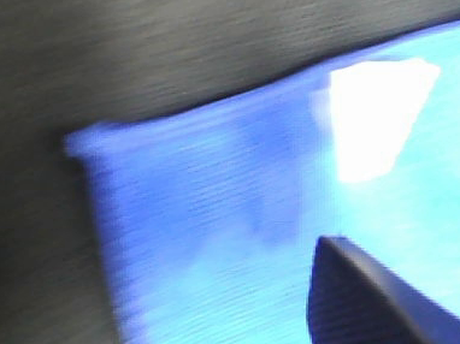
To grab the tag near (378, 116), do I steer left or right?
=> Right!
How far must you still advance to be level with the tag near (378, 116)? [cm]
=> Approximately 3.7 centimetres.
